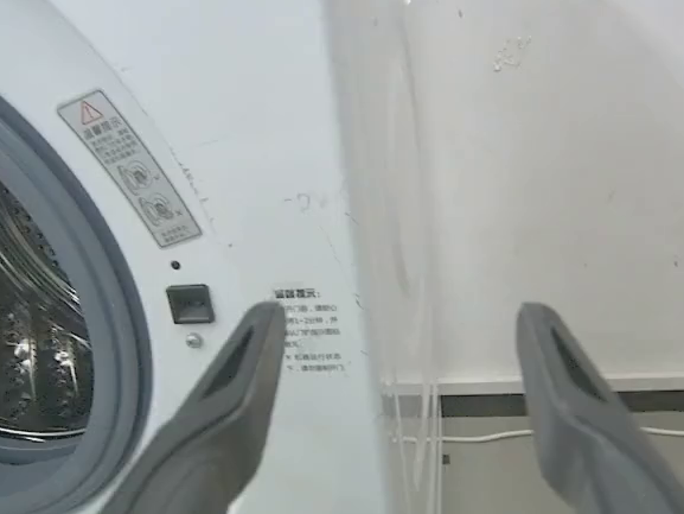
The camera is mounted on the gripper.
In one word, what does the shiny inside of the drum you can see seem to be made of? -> Metal
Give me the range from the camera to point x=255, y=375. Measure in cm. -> 9.0 centimeters
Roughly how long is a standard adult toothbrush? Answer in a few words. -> About 19 centimetres
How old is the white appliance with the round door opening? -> I can't tell its age from the photo.
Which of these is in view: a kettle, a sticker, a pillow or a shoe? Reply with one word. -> Sticker
